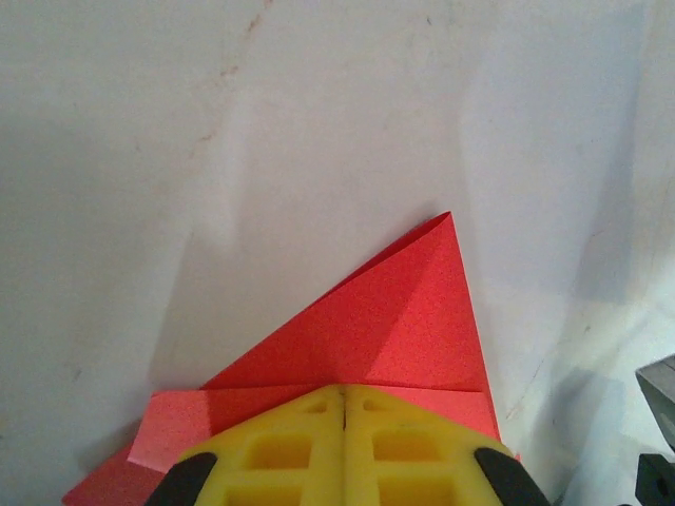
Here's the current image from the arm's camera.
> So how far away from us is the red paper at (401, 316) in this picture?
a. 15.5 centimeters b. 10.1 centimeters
b. 10.1 centimeters
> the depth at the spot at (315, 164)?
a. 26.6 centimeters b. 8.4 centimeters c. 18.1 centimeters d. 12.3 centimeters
b. 8.4 centimeters
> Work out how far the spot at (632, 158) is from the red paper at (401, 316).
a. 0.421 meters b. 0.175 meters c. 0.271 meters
b. 0.175 meters
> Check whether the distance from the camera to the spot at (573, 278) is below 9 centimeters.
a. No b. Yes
a. No
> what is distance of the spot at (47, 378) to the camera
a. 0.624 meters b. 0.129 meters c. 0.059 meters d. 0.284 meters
c. 0.059 meters
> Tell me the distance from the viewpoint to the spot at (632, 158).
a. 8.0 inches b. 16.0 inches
a. 8.0 inches
